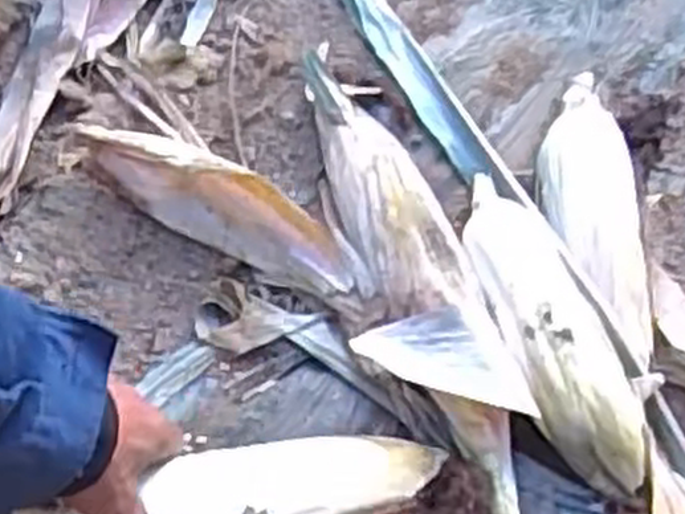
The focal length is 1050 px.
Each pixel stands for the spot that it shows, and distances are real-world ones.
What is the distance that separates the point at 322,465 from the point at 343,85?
31.1cm

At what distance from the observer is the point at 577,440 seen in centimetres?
69.1

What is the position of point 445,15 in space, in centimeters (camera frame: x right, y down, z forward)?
(8.5, -20.5, 89.6)

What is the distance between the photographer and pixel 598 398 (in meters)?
0.685

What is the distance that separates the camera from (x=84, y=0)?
0.870 m

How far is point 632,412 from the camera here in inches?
27.10

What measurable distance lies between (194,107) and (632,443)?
0.400m

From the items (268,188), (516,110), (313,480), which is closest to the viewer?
(313,480)

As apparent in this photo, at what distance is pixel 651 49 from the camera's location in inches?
36.49

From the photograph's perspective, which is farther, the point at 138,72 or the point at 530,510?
the point at 138,72

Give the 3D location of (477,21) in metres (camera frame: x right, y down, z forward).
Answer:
(0.112, -0.199, 0.900)

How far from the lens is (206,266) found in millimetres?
798

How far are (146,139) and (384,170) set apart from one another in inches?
6.89

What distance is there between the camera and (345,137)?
0.809 metres

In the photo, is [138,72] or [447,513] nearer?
[447,513]

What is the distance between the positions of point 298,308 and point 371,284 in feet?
0.204

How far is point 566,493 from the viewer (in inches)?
28.63

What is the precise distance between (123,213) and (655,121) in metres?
0.442

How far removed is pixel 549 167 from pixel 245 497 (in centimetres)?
34.5

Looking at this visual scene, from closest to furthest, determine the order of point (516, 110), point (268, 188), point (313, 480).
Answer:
point (313, 480) < point (268, 188) < point (516, 110)

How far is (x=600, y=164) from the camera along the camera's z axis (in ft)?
2.655

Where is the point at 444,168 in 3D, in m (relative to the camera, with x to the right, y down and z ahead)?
(0.078, -0.070, 0.845)
